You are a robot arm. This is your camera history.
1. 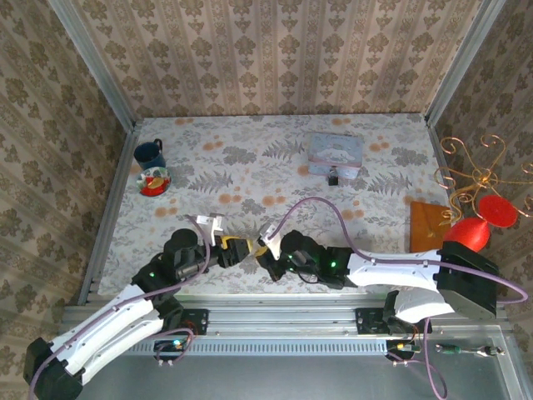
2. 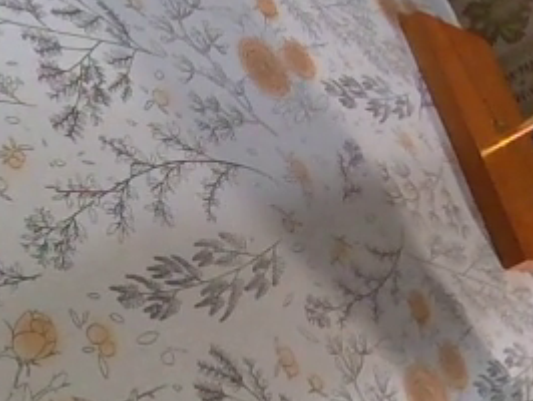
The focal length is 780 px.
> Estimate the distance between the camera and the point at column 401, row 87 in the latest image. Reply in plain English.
Relative to the camera, the point at column 401, row 87 in the latest image sits at a depth of 57.4 centimeters.
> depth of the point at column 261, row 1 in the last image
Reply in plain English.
The depth of the point at column 261, row 1 in the last image is 48.1 centimeters.
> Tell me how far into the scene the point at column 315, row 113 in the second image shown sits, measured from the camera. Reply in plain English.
From the lens, the point at column 315, row 113 in the second image shown is about 46.6 centimeters away.
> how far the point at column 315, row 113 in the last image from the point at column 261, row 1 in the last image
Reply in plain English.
The vector from the point at column 315, row 113 in the last image to the point at column 261, row 1 in the last image has a length of 7.8 centimeters.
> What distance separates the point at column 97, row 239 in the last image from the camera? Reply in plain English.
The point at column 97, row 239 in the last image has a depth from the camera of 29.9 centimeters.
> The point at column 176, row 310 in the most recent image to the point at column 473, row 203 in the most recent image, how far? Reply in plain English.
As the crow flies, the point at column 176, row 310 in the most recent image to the point at column 473, row 203 in the most recent image is 32.1 centimeters.
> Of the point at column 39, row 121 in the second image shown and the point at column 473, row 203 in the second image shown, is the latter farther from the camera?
Yes
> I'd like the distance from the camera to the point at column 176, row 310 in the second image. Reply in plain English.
The point at column 176, row 310 in the second image has a depth from the camera of 31.3 centimeters.
